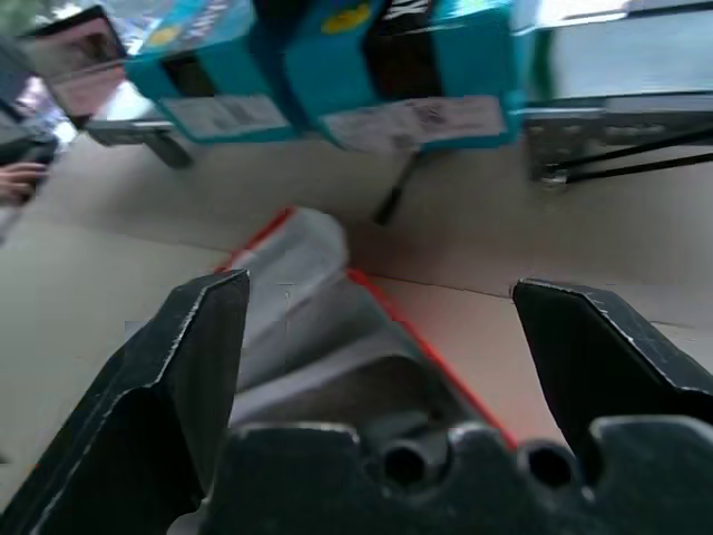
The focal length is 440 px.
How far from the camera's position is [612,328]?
6.6 cm

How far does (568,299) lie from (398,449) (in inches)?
1.68

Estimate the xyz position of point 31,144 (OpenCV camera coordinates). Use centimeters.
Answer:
(-63.1, -24.2, 85.8)

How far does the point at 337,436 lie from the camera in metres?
0.055

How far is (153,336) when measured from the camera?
2.56 inches

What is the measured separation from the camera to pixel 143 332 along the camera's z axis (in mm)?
66

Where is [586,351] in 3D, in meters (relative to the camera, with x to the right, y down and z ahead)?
(0.039, 0.014, 0.072)

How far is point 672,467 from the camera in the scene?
0.163ft

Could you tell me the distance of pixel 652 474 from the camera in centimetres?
5.0

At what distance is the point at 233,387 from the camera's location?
0.083m

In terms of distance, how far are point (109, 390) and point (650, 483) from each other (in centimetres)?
6.6

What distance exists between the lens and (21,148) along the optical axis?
2.813 ft

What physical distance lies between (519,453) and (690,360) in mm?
29

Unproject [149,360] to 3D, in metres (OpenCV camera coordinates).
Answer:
(-0.028, 0.013, 0.061)

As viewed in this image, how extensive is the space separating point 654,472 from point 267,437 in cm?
4.5

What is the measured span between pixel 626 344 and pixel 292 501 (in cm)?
5.1

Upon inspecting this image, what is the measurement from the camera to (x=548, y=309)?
3.33 inches
